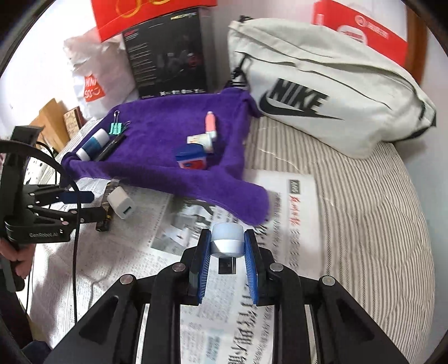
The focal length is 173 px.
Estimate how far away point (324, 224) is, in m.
0.171
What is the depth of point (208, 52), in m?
0.307
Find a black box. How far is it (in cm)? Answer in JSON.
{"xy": [168, 53], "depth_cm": 28.8}
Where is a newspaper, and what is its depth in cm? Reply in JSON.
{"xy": [157, 223], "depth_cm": 18.5}
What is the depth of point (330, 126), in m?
0.216
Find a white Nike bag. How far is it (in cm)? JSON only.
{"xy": [322, 93], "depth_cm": 18.8}
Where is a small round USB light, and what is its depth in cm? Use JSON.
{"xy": [226, 241], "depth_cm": 10.6}
